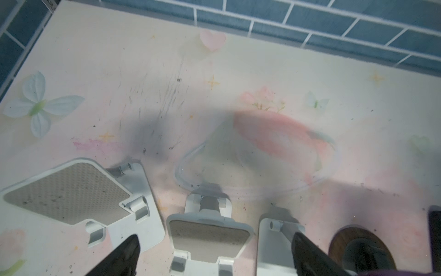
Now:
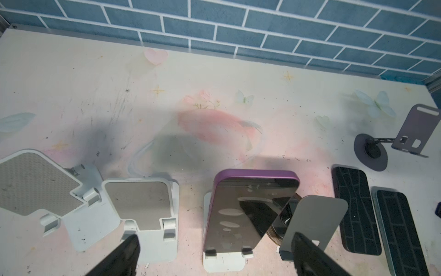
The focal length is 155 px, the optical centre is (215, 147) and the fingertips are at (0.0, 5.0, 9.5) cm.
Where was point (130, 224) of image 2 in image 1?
[182, 252]
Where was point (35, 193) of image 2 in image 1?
[85, 204]
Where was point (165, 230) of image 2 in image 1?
[220, 265]
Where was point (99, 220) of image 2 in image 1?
[144, 232]
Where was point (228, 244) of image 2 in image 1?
out of view
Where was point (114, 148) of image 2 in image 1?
[161, 147]
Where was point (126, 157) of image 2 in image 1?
[173, 159]
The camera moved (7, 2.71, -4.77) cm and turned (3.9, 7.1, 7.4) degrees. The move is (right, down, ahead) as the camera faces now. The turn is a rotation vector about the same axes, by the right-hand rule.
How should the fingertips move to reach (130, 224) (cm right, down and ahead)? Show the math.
Match in image 1: (182, 252)
Lens distortion: small
Corrected for the turn = (182, 252) rotated by (-3.9, -7.1, -7.4) degrees = (175, 277)
Shift in y = 277 - 224 = 53 px
Pixels from centre = 277 - 147 = 130 px
Depth = (focal length * move down - pixels from centre * move ahead) / shift = (155 * 2.71 - 130 * (-4.77)) / 53 = (420.05 - (-620.1)) / 53 = 1040.15 / 53 = 19.6 cm
Right of the camera ~ -10.8 cm
Down from the camera ~ 9.1 cm
Offset = (right, down, depth) - fingertips = (-10.8, 9.1, 19.6) - (0.0, 5.0, 9.5) = (-10.8, 4.1, 10.1) cm
Between the fingers? no
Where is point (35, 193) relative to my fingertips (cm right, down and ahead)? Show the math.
Match in image 1: (85, 204)
Lens distortion: small
Corrected for the turn = (85, 204) rotated by (-3.9, -7.1, -7.4) degrees = (54, 245)
Shift in y = 245 - 193 = 52 px
Pixels from centre = 245 - 147 = 98 px
Depth = (focal length * move down - pixels from centre * move ahead) / shift = (155 * 2.71 - 98 * (-4.77)) / 52 = (420.05 - (-467.46)) / 52 = 887.51 / 52 = 17.1 cm
Right of the camera ~ -20.0 cm
Down from the camera ~ 4.6 cm
Offset = (right, down, depth) - fingertips = (-20.0, 4.6, 17.1) - (0.0, 5.0, 9.5) = (-20.0, -0.4, 7.6) cm
Between the fingers? no
